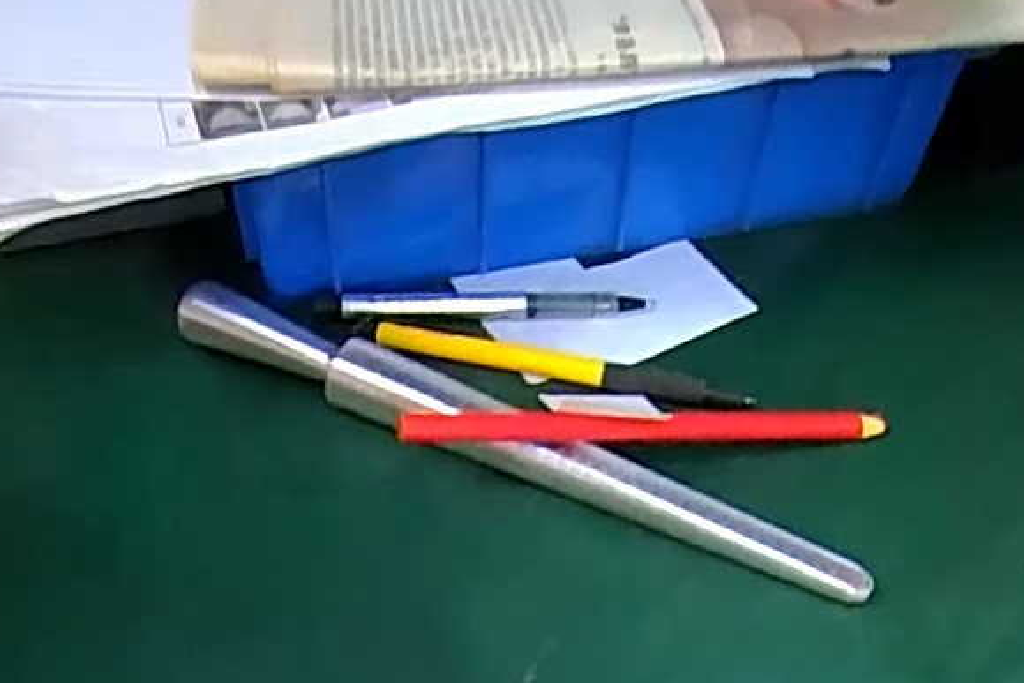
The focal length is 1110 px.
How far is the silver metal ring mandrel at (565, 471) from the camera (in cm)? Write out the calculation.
Edge pixels: (179, 304), (874, 583)
Physical size across the view ≈ 24.3 cm
Apparent size = √((874 − 179)² + (583 − 304)²) = 749 px
Depth = focal length × physical size ÷ apparent size = 1110 × 24.3 ÷ 749 = 36.0 cm
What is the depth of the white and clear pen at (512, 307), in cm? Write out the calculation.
Edge pixels: (339, 307), (648, 303)
Physical size across the view ≈ 11.3 cm
Apparent size = √((648 − 339)² + (307 − 303)²) = 309 px
Depth = focal length × physical size ÷ apparent size = 1110 × 11.3 ÷ 309 = 40.6 cm
